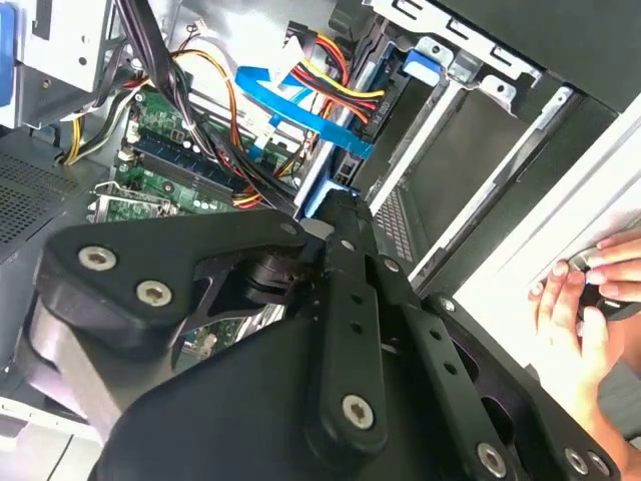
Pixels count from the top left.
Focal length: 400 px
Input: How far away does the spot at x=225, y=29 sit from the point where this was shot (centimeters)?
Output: 31.4
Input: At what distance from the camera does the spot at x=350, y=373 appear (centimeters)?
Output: 6.9
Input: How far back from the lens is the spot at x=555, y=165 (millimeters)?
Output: 183
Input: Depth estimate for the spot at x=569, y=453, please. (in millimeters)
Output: 79
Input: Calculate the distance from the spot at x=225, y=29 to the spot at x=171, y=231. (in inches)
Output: 11.2
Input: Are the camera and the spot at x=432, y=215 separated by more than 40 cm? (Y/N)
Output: N
